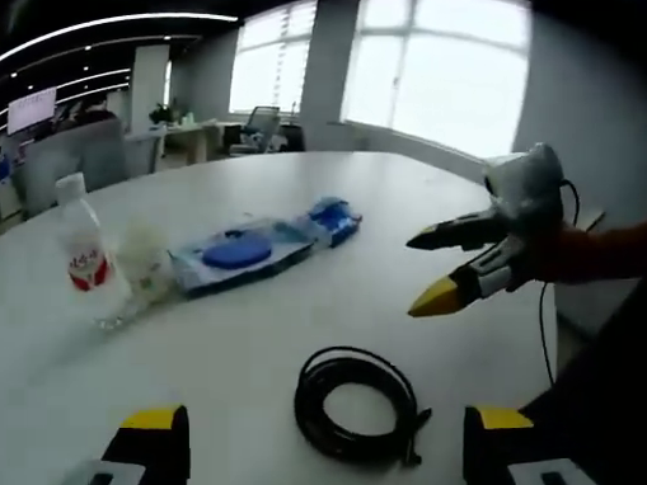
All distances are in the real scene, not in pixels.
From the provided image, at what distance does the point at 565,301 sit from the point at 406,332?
2108 millimetres

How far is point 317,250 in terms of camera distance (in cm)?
42.9

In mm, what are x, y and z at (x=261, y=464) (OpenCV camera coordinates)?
(-51, 163, 148)

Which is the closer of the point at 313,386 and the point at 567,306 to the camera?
the point at 313,386

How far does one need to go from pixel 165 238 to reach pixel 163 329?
231 millimetres

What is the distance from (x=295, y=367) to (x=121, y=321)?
0.226 m

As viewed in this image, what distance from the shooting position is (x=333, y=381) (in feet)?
0.724

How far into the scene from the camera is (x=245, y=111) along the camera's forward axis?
12.734ft

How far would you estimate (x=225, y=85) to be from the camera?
3.971m

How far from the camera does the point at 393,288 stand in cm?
36.0

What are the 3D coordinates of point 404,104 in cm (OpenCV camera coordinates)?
(74.4, -135.4, 227.1)

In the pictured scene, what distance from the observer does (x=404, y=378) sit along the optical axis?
0.740 feet

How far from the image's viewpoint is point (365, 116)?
262.1 cm

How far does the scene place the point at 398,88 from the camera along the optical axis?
2.249 m

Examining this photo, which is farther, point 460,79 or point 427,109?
point 427,109

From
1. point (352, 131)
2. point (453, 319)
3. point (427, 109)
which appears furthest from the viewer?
point (352, 131)

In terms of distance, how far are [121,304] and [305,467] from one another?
0.293 meters
